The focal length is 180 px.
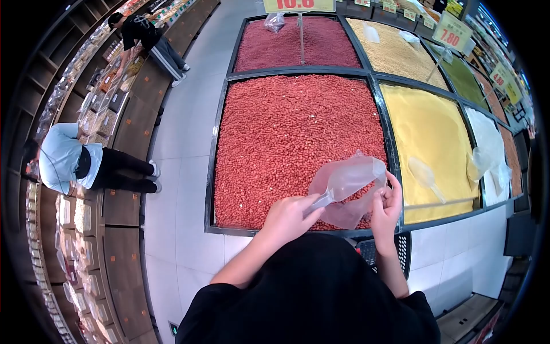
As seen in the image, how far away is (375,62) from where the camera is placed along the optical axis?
0.750 meters

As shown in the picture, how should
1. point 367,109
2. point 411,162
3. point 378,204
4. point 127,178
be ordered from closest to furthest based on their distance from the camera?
point 378,204 < point 411,162 < point 367,109 < point 127,178

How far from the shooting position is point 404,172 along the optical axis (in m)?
0.619

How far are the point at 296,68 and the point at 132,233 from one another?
2.336m

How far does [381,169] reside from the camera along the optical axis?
1.236 feet

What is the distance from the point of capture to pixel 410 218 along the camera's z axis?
24.93 inches

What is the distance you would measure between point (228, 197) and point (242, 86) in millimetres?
563

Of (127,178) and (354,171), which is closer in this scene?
(354,171)

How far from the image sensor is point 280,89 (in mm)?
741

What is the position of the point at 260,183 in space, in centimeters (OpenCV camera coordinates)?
(-5.1, 1.9, 67.4)

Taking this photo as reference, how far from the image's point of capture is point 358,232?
593 mm

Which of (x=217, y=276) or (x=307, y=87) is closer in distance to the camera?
(x=217, y=276)

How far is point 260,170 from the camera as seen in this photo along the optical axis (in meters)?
0.681

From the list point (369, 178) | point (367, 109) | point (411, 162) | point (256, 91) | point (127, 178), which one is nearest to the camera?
point (369, 178)

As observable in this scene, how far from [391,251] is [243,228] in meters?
0.544

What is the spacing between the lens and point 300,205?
13.86 inches

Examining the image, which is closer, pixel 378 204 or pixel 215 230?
pixel 378 204

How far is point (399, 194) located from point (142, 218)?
223.2cm

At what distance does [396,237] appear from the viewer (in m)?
0.956

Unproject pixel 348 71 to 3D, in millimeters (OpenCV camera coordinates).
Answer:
(386, -552, 728)

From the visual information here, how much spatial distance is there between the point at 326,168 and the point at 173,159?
1.821 m

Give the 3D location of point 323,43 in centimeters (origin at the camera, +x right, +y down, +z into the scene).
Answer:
(29.3, -79.2, 78.3)

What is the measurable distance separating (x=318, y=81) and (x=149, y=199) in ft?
6.503
